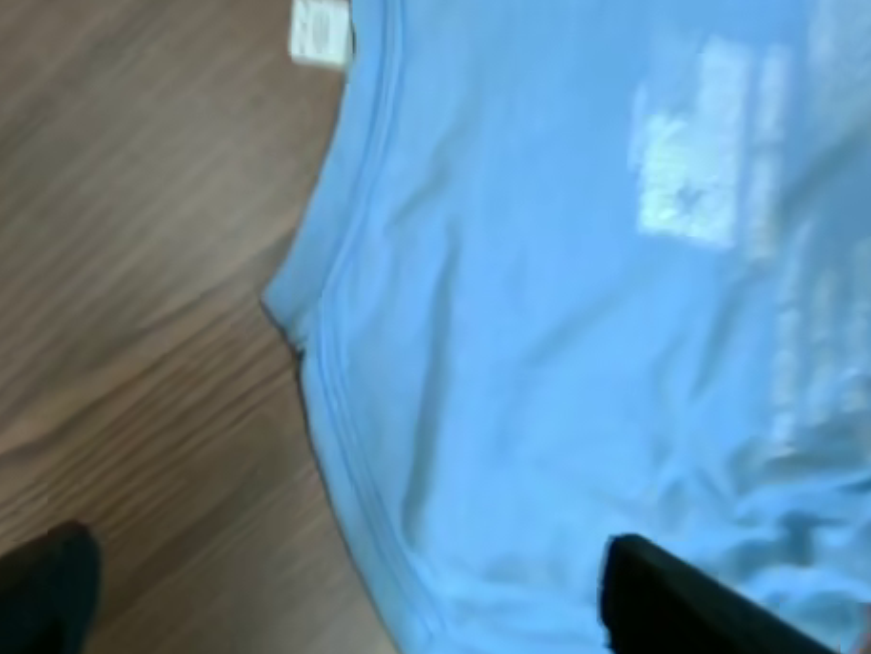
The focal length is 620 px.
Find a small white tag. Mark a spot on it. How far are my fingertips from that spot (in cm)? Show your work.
Where the fingertips would meet: pixel (349, 556), depth ≈ 9.5 cm
Small white tag: pixel (321, 33), depth ≈ 24.8 cm
Ahead = object depth − fingertip depth = 24.8 − 9.5 = 15.3 cm
Right of the fingertips ≈ -1.3 cm
Down from the fingertips ≈ -15.6 cm
Distance = √(ahead² + right² + down²) = √(15.3² + (-1.3)² + (-15.6)²) = 21.9 cm
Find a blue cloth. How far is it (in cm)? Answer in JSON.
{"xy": [616, 304], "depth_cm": 27.8}
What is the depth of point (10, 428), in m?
0.229
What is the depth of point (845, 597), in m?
0.305
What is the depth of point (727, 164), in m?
0.288
